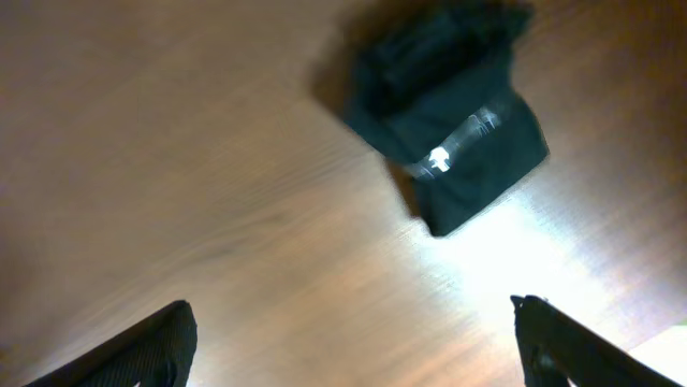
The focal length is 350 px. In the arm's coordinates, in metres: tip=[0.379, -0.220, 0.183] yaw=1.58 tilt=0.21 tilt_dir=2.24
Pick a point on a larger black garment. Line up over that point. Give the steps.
Larger black garment: at (433, 73)
Where the gripper would land: (302, 164)
Error right in the picture ≈ 0.086 m
Error up in the picture ≈ 0.068 m
Picture right, in the arm's axes = (cos(yaw), sin(yaw)) = (cos(1.58), sin(1.58)) = (-0.009, 1.000)
Picture up, in the arm's axes = (-sin(yaw), cos(yaw)) = (-1.000, -0.009)
Move = error right · picture right + error up · picture up = 0.086 · (-0.009, 1.000) + 0.068 · (-1.000, -0.009) = (-0.069, 0.085) m
New position = tip + move = (0.379, -0.220) + (-0.069, 0.085) = (0.310, -0.135) m
Distance to move = √((-0.069)² + 0.085²) = 0.109 m
Already lined up (within 0.02 m)? 0.109 ≥ 0.02, so no
